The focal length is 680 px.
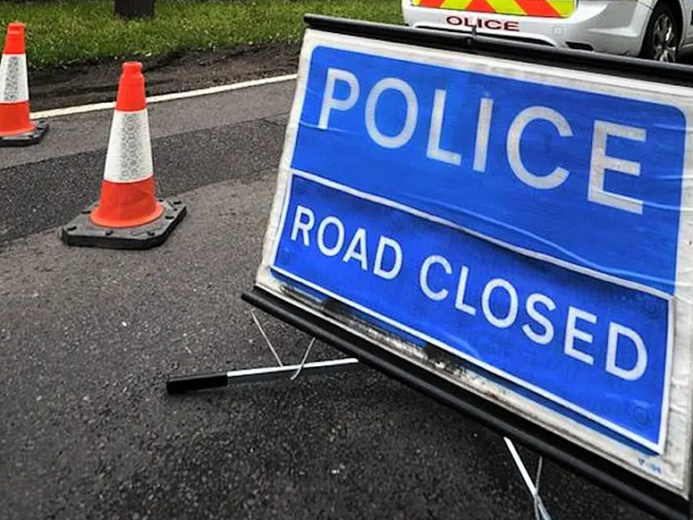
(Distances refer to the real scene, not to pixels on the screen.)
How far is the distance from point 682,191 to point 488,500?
95 centimetres

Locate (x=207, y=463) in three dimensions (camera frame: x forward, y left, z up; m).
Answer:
(1.95, 0.40, -0.58)

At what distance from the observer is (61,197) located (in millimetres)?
3820

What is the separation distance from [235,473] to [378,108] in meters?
1.11

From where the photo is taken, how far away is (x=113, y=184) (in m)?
3.35

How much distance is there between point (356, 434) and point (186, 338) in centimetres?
82

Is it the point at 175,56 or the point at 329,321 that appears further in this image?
the point at 175,56

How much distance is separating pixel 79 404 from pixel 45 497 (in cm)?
40

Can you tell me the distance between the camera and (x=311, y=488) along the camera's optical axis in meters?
1.87

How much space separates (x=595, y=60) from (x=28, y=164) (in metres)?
3.74

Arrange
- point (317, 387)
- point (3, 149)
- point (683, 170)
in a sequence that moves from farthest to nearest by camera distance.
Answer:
point (3, 149)
point (317, 387)
point (683, 170)

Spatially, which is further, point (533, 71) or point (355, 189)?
point (355, 189)

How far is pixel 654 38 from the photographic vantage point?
550 centimetres

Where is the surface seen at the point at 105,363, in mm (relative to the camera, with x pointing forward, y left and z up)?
(2386, 841, -363)

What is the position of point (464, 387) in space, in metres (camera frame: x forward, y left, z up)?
(1.73, -0.30, -0.32)

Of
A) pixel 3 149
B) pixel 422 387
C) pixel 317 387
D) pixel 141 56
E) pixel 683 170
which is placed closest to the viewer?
pixel 683 170

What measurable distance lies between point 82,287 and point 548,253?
203cm

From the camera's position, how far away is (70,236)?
326 cm

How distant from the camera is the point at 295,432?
208 centimetres

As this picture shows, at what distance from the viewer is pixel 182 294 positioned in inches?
113

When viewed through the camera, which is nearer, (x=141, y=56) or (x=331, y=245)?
(x=331, y=245)

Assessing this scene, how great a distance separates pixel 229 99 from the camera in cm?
599

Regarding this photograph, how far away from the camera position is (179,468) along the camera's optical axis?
1925 millimetres
